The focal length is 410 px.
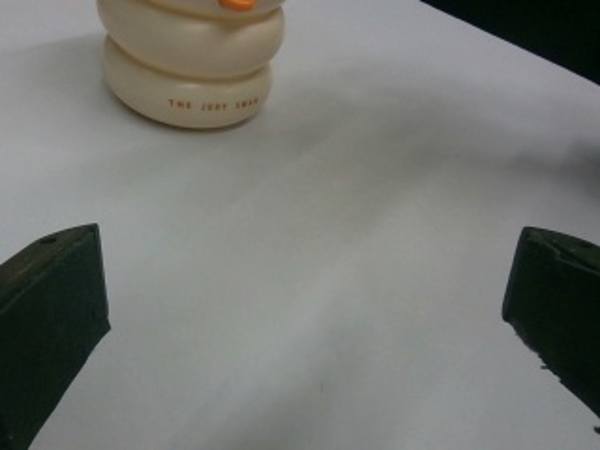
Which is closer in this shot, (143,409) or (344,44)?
(143,409)

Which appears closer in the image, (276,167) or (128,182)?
(128,182)

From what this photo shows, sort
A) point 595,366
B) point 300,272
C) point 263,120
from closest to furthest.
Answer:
point 595,366
point 300,272
point 263,120

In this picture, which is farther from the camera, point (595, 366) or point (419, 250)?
point (419, 250)

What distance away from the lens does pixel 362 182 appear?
0.813 feet

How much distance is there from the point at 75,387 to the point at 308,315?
0.299 feet

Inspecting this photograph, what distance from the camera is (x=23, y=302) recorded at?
61 millimetres

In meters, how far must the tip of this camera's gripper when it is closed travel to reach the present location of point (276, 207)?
0.100

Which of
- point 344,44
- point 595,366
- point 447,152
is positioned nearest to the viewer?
point 595,366

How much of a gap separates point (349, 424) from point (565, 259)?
0.331ft

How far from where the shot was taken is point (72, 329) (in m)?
0.073

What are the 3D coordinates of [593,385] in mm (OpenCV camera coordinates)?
(50, 28, 74)

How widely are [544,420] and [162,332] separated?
15.9 cm

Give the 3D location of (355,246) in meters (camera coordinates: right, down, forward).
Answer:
(0.028, 0.011, 0.210)

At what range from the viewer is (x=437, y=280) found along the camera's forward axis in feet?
0.692

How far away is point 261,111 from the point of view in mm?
269

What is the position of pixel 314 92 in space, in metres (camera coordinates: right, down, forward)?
(0.010, -0.098, 0.305)

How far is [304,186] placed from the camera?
0.230m

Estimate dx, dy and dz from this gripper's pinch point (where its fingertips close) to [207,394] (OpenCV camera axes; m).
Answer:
(-0.033, 0.052, 0.026)

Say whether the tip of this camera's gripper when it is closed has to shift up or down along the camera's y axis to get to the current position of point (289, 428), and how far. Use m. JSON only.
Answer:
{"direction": "down", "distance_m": 0.063}

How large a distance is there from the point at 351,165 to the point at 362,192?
0.023m

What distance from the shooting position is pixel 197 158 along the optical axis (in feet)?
0.723

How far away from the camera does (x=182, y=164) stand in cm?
21.4

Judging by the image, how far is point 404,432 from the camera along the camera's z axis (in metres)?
0.153

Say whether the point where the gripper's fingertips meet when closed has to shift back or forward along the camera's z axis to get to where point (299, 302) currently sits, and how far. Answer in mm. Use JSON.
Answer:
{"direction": "forward", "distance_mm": 63}

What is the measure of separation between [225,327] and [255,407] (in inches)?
1.27

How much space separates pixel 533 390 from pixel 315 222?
0.399 ft
